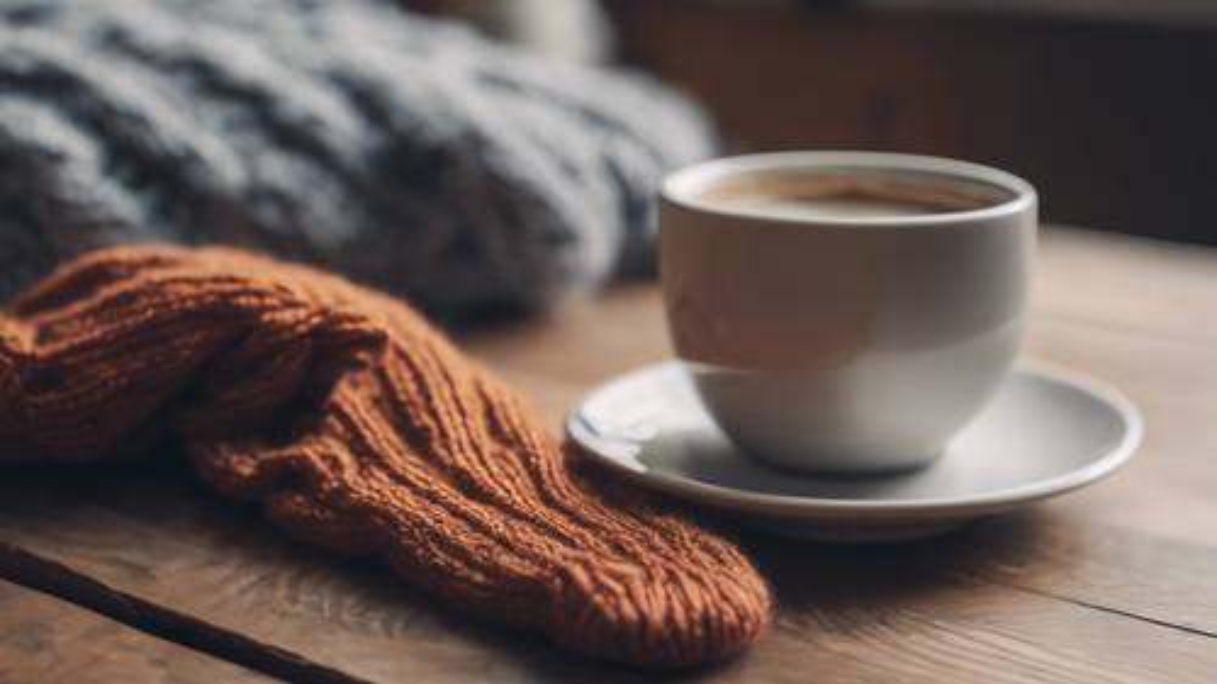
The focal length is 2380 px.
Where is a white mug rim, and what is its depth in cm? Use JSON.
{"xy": [728, 166], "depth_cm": 64.7}
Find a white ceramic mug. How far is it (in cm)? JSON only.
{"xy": [845, 298], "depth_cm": 58.1}
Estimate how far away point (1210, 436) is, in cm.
67.9
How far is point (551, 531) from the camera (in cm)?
56.8
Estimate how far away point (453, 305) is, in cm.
79.9
